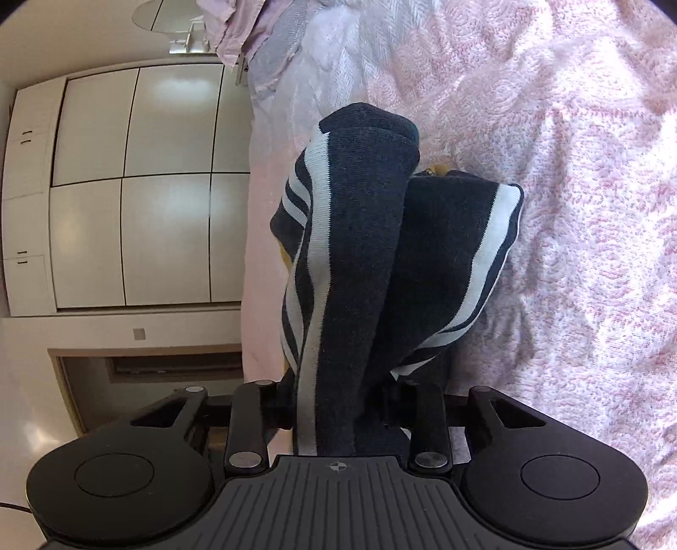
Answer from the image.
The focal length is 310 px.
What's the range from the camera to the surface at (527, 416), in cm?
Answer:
6.9
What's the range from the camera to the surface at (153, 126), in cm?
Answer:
158.8
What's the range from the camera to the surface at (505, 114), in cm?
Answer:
11.9
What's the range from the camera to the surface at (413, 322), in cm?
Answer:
10.8
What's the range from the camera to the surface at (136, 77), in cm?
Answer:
142.2
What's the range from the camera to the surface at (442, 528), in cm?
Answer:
3.9
